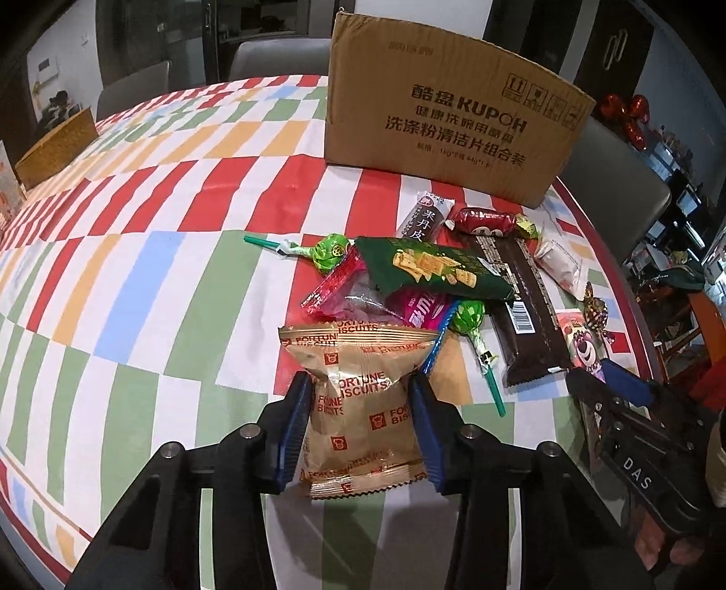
Give me the range from the camera to the desk at (x=136, y=254).
(A) 9.1 cm
(B) 2.8 cm
(C) 5.0 cm
(D) 16.6 cm
D
I'm trying to tell which is farther from the camera, the point at (x=152, y=413) or the point at (x=390, y=229).
(A) the point at (x=152, y=413)
(B) the point at (x=390, y=229)
B
How far away from the viewer does the point at (x=562, y=203) sit?
(A) 27.9 cm
(B) 16.5 cm
A
Give the depth of the point at (x=524, y=130) relative to the camera.
(A) 17.4 cm
(B) 8.7 cm
(C) 34.9 cm
A
What is the depth value of the point at (x=285, y=383)?
(A) 6.7 cm
(B) 27.0 cm
(C) 3.3 cm
(D) 13.5 cm
D
Is the point at (x=520, y=267) less than 40 cm out from the lens?
(A) No
(B) Yes
B
Could you estimate how far the point at (x=418, y=228) is from the camera?
(A) 18.2 cm
(B) 86.2 cm
(C) 51.3 cm
(D) 30.6 cm
A
What's the distance between the point at (x=562, y=203) and the desk at (x=136, y=254)?
(A) 88.4 cm
(B) 47.0 cm
B
